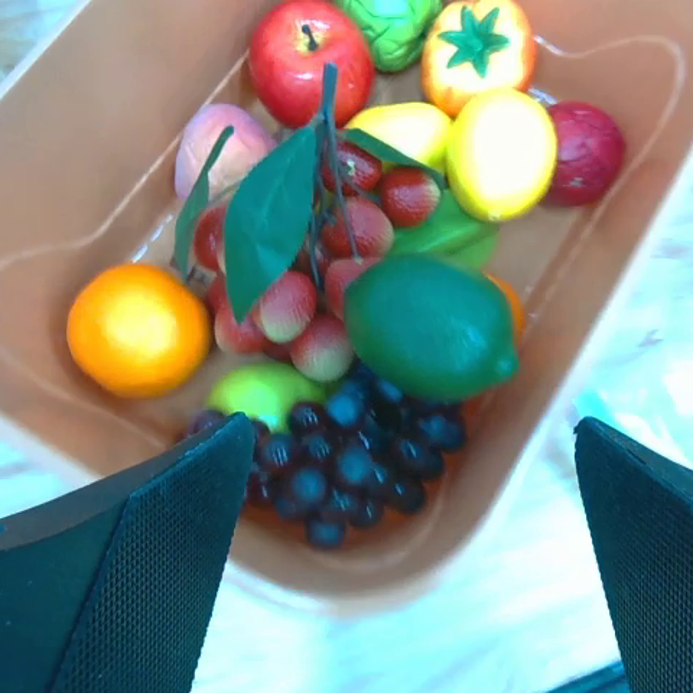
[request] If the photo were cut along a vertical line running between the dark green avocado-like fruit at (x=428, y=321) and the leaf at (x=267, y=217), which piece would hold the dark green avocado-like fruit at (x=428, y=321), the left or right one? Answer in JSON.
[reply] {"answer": "right"}
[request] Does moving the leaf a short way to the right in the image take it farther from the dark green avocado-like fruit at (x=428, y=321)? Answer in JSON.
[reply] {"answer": "no"}
